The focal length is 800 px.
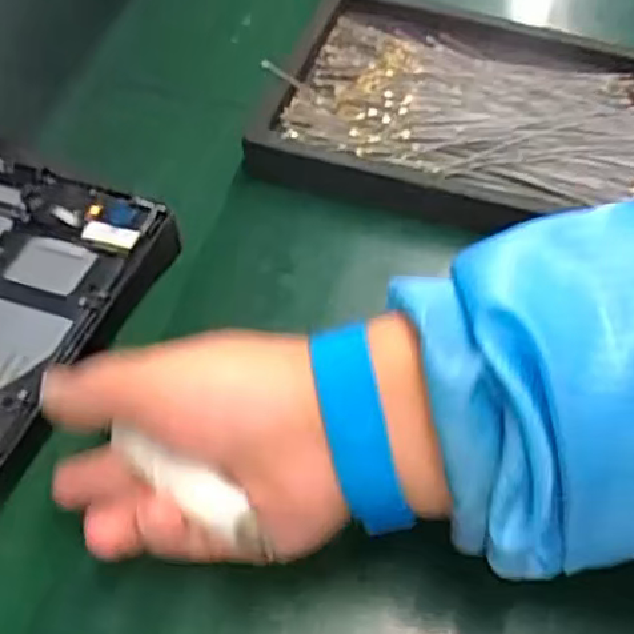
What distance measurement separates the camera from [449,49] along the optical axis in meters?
0.47

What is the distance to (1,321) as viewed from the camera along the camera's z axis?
0.35 m

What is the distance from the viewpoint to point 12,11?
1.52 m

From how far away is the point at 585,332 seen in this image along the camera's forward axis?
0.23 meters

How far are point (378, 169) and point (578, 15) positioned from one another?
9.76 inches

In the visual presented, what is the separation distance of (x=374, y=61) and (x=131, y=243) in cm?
17.7

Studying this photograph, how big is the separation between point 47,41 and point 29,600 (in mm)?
1469

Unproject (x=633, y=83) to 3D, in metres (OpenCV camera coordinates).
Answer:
(0.181, -0.130, 0.461)

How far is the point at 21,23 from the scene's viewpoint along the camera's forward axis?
1.56 m

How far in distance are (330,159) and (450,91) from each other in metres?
0.08

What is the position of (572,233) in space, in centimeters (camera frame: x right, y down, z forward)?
(8.1, -2.5, 25.2)

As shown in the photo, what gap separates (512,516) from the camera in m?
0.23

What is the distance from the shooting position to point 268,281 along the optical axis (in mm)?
387

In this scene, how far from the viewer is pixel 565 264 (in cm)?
24.7

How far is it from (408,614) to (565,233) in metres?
0.14

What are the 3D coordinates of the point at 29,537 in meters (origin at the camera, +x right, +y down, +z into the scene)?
(-0.105, 0.083, 0.302)

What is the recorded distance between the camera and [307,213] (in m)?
0.41
